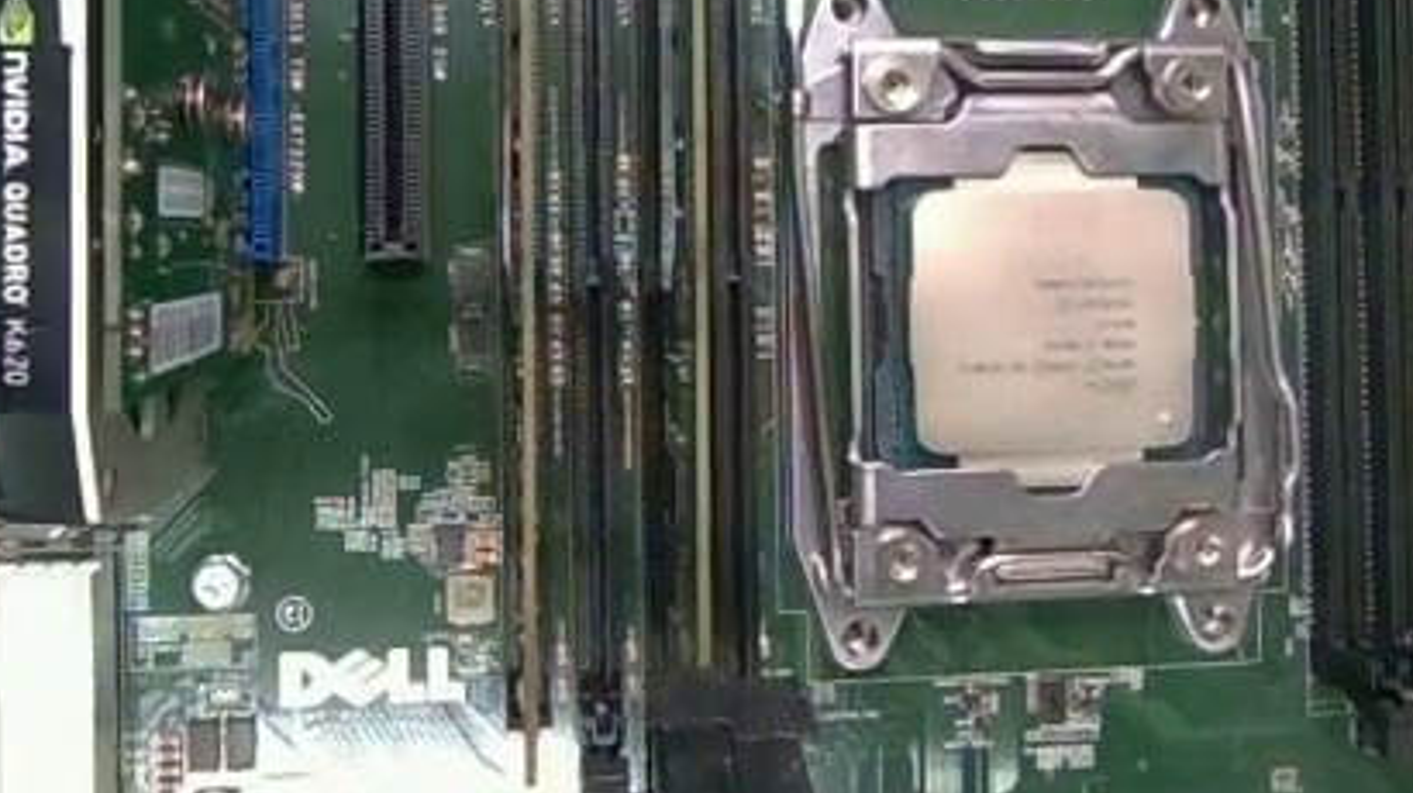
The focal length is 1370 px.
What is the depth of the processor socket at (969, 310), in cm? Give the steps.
Actual size ≈ 7.6 cm
Endpoints: (784, 317), (1280, 300)
Size in pixels = sqrt((1280 - 784)^2 + (317 - 300)^2) = 496 px
Depth = focal length * actual size / size in pixels = 1370 * 7.6 / 496 = 21.0 cm
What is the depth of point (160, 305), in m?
0.140
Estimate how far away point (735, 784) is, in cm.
12.9
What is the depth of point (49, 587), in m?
0.185
